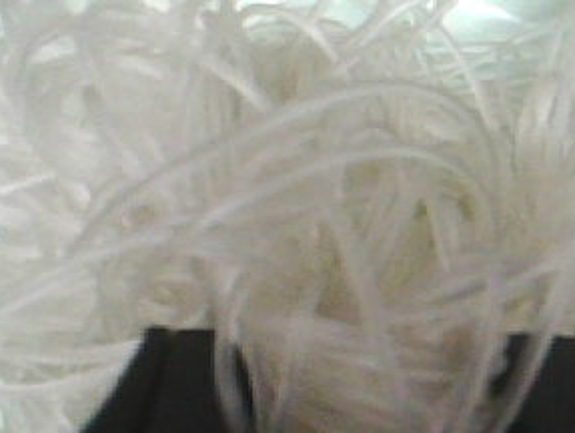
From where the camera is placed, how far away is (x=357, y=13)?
17.7cm

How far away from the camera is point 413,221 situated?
0.420 feet

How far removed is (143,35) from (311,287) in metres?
0.062

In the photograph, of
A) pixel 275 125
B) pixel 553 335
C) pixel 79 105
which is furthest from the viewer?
pixel 79 105

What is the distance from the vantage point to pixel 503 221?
0.134 metres

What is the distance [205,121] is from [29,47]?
39mm

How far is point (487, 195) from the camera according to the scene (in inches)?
5.38

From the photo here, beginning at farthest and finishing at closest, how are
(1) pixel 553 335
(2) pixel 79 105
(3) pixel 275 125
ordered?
(2) pixel 79 105, (3) pixel 275 125, (1) pixel 553 335

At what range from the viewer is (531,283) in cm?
12.1

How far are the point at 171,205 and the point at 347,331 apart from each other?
1.38 inches

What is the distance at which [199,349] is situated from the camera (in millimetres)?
110

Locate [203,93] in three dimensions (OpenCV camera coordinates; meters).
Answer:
(-0.013, -0.019, 0.149)

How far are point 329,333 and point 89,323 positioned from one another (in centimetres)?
4.8

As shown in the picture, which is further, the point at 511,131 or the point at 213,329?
the point at 511,131

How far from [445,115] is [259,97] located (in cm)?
2.8

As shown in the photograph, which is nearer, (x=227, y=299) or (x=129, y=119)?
(x=227, y=299)

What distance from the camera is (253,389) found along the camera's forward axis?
108 mm

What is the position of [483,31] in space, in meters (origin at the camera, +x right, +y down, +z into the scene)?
(0.035, -0.033, 0.172)

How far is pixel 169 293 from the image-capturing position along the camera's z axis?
12.9cm

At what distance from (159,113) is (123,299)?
1.19 inches

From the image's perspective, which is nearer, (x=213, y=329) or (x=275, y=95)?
(x=213, y=329)

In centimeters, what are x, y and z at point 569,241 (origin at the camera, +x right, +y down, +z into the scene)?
(3.9, 0.4, 13.4)

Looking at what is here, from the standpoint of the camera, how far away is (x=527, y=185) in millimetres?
142
